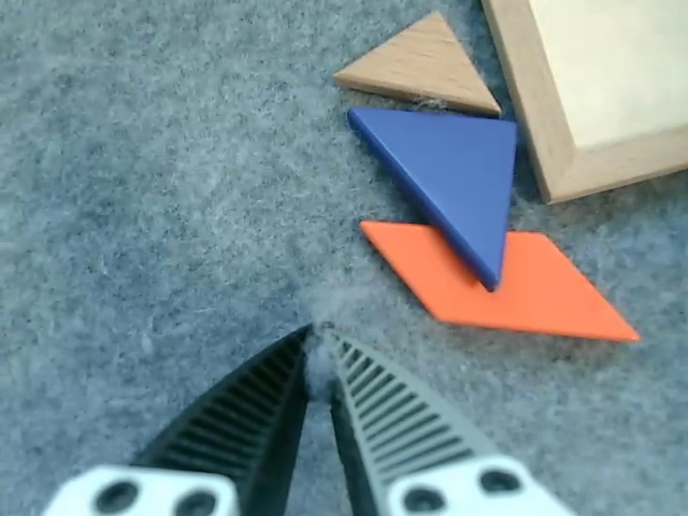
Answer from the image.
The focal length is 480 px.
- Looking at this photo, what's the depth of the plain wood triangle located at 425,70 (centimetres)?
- Roughly 13.3 centimetres.
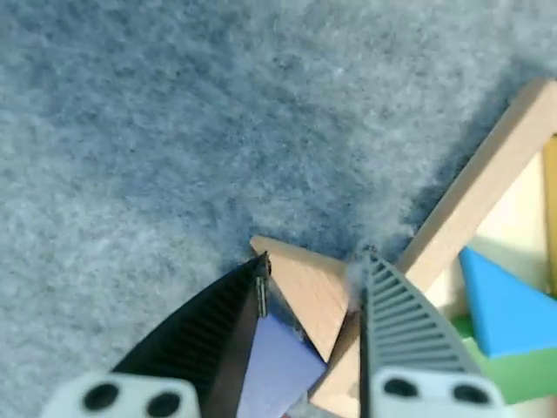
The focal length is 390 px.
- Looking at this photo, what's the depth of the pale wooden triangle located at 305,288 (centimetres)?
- Roughly 12.1 centimetres.
